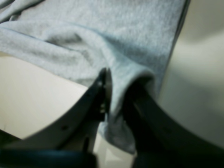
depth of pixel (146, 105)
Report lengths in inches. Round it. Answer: approx. 3 inches
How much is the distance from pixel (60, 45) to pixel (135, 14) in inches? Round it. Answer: approx. 5 inches
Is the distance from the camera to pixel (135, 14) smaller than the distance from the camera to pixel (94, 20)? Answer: yes
